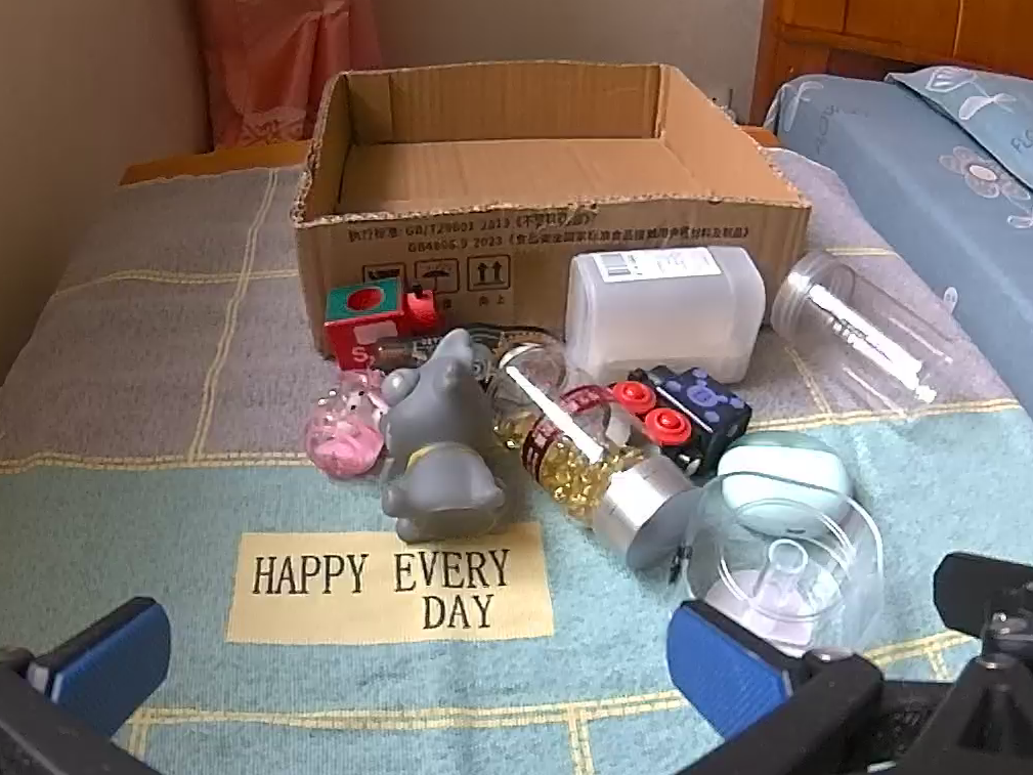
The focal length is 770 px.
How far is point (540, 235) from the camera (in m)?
0.34
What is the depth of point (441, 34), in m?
1.21
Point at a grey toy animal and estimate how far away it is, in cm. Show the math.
Location: (442, 492)
Edge pixels: (420, 368), (450, 537)
Span in pixels = √((450 - 420)² + (537 - 368)²) = 172 px
Actual span ≈ 6.5 cm
Distance = focal length · actual span / span in pixels = 770 · 6.5 / 172 = 29.1 cm
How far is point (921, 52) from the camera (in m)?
1.00
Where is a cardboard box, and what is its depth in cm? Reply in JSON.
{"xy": [466, 182], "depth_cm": 48.6}
